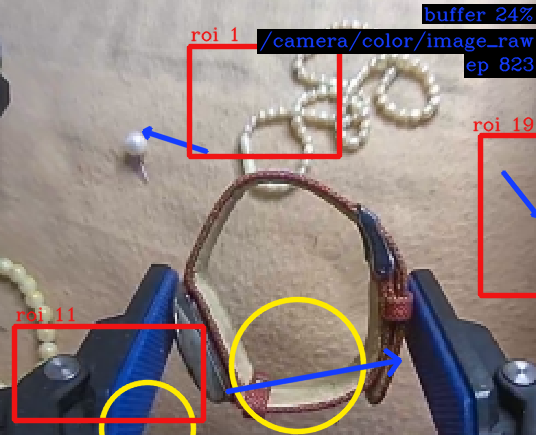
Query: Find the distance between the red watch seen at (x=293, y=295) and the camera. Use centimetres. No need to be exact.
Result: 17 cm
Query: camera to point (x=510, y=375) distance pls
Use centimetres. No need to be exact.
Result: 7 cm
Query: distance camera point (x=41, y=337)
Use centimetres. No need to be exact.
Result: 18 cm
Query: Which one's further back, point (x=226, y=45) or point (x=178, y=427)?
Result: point (x=226, y=45)
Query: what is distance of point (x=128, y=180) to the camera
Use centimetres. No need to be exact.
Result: 19 cm
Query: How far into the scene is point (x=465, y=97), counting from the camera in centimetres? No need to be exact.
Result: 18 cm
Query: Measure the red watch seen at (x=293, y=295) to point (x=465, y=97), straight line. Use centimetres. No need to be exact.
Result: 10 cm
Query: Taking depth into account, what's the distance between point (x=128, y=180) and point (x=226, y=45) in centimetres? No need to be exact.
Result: 7 cm
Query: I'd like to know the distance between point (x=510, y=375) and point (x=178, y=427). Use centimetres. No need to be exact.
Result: 13 cm
